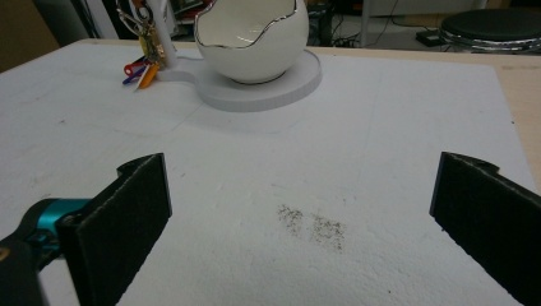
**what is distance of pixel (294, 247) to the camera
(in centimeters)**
18.6 cm

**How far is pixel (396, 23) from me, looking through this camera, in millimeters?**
2185 mm

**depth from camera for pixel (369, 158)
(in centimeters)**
24.2 cm

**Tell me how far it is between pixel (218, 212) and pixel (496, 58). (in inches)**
16.1 in

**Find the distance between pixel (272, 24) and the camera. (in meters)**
0.275 m

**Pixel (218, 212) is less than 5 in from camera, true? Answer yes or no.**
no

